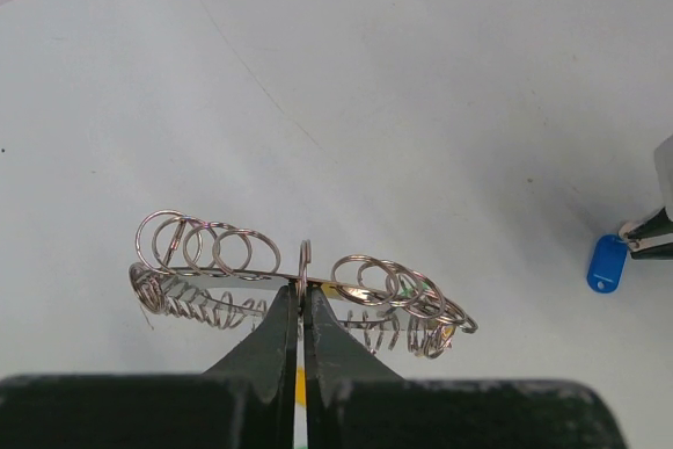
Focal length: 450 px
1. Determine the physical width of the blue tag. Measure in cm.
roughly 2 centimetres
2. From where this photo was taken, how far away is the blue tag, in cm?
I'd say 35 centimetres.
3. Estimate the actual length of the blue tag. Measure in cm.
Best guess, 5 centimetres.
